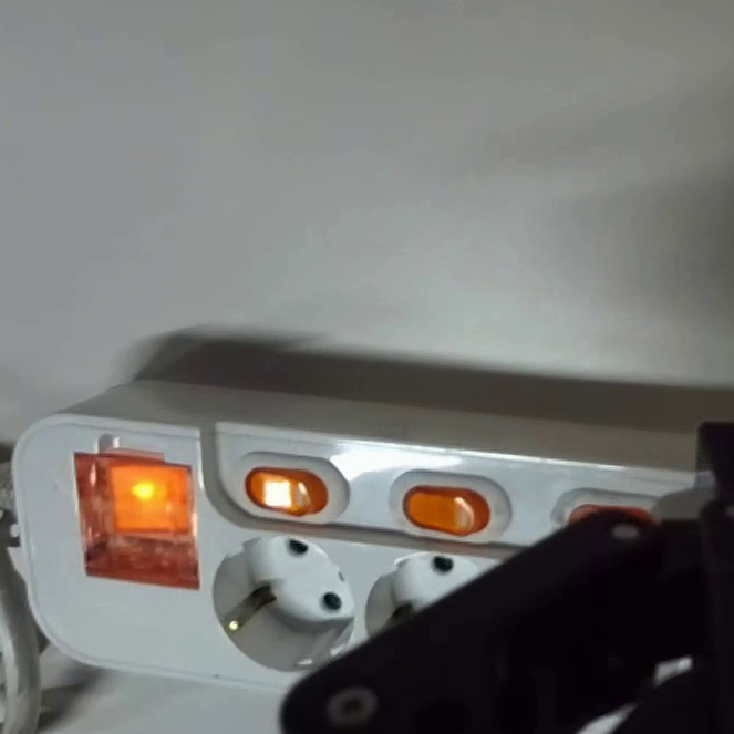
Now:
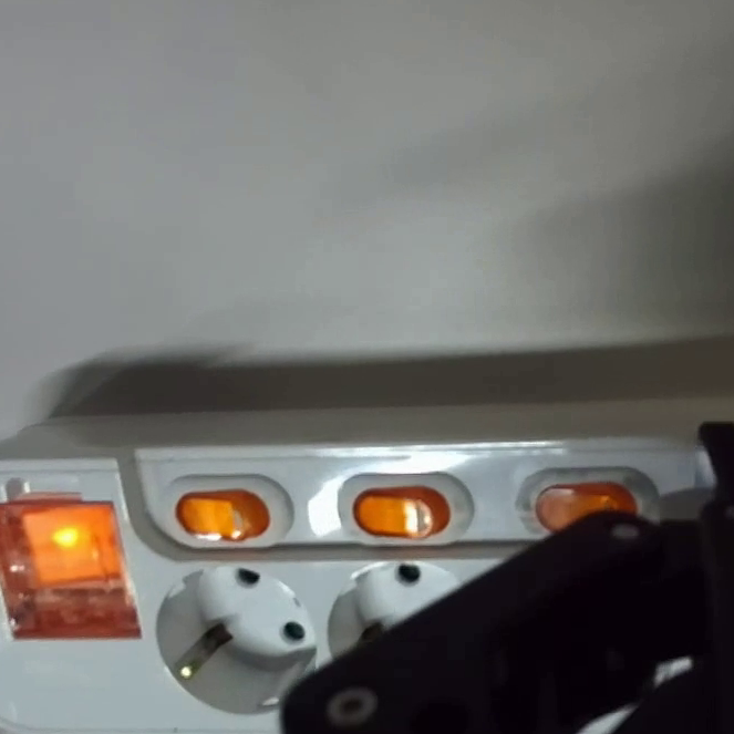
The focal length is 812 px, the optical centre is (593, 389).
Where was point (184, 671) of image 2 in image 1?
[232, 624]
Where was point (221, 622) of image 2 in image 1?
[268, 584]
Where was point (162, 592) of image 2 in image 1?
[223, 552]
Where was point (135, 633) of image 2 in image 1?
[194, 585]
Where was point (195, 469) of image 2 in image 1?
[267, 447]
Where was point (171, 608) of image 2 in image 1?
[227, 567]
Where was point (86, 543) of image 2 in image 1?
[161, 498]
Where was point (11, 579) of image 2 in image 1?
[91, 522]
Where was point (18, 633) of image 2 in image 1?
[90, 570]
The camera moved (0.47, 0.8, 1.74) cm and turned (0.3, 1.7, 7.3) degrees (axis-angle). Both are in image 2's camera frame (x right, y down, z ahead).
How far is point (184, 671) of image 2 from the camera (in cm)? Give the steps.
In image 1: (232, 624)
Lens distortion: small
With the camera's turn undone = (232, 624) rotated by (-0.3, -1.7, -7.3) degrees = (236, 678)
Disparity in x = 236 - 184 = 52 px
Pixels from centre = 236 - 593 = -357 px
Depth = (focal length · move right - pixels from centre · move ahead) / disparity = (812 · 0.47 - (-357) · 1.74) / 52 = (381.64 - (-621.18)) / 52 = 1002.82 / 52 = 19.3 cm
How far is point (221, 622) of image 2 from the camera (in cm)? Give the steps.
In image 1: (268, 584)
Lens distortion: small
With the camera's turn undone = (268, 584) rotated by (-0.3, -1.7, -7.3) degrees = (268, 633)
Disparity in x = 268 - 221 = 47 px
Pixels from centre = 268 - 593 = -325 px
Depth = (focal length · move right - pixels from centre · move ahead) / disparity = (812 · 0.47 - (-325) · 1.74) / 47 = (381.64 - (-565.5)) / 47 = 947.14 / 47 = 20.2 cm
